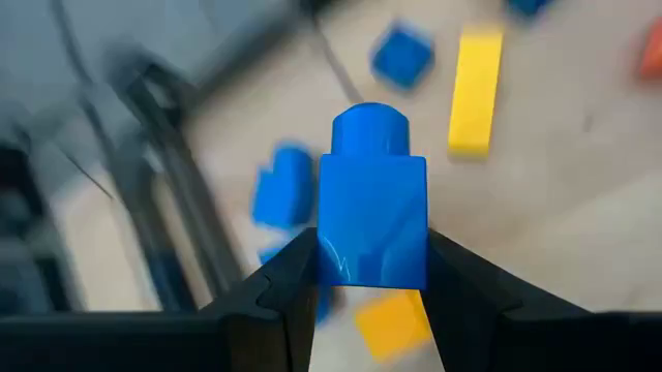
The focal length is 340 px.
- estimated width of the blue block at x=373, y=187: 28 mm
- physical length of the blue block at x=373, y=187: 50 mm
